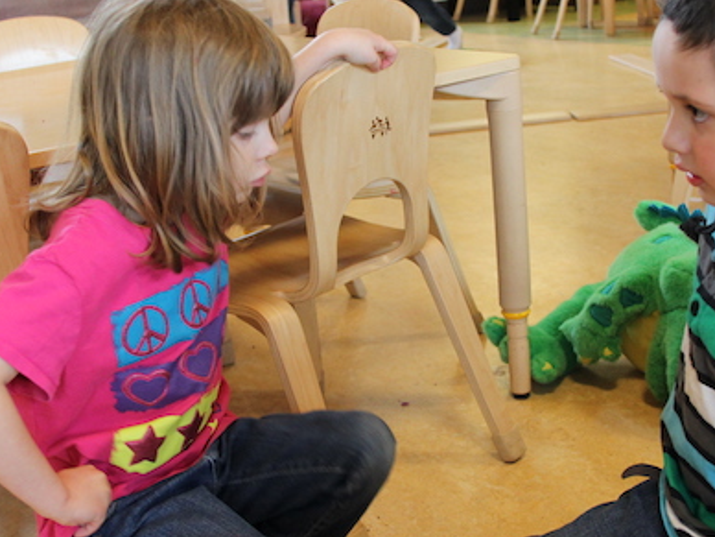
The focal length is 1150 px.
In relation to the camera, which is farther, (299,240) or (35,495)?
(299,240)

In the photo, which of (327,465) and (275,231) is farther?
(275,231)

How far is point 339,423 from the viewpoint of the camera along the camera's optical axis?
1.34 metres

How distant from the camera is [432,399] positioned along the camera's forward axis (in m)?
2.02

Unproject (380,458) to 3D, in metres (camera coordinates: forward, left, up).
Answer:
(1.32, -0.03, -0.22)

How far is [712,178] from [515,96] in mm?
865

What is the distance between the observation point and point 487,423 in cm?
178

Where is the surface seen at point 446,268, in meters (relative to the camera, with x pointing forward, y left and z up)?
(1.70, -0.13, 0.00)

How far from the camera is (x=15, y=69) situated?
91.2 inches

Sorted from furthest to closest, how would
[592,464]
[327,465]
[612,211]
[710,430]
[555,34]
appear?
[555,34] > [612,211] > [592,464] > [327,465] > [710,430]

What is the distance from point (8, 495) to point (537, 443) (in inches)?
32.9

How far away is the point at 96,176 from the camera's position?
1.17 meters

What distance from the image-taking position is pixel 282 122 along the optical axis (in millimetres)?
1518

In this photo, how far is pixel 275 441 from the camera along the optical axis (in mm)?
1335

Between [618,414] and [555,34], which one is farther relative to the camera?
[555,34]

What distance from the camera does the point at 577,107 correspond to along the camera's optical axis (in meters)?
4.43

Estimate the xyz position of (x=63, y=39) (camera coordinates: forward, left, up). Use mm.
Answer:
(2396, 609, 473)

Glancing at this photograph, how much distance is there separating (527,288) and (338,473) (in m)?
0.75

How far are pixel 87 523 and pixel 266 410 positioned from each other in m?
0.88

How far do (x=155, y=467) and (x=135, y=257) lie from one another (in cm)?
24

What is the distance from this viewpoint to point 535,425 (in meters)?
1.87

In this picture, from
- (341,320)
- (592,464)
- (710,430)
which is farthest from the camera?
(341,320)

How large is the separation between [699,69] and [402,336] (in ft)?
4.61
